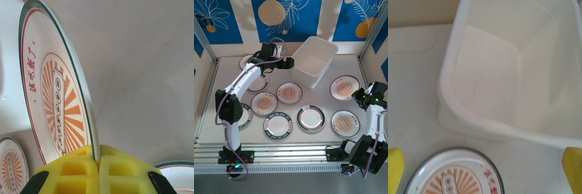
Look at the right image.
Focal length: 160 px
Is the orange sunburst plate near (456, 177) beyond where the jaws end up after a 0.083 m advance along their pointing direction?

yes

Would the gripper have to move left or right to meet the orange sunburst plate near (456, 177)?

left

